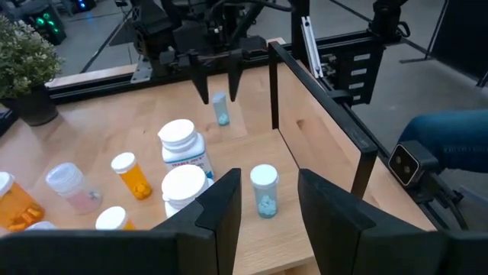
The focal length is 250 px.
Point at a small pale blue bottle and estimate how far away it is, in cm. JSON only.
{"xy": [219, 101], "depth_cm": 44.6}
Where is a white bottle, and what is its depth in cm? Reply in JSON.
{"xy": [184, 152], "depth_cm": 27.1}
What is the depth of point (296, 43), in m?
0.64
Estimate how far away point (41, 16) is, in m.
3.77
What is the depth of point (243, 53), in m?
0.39
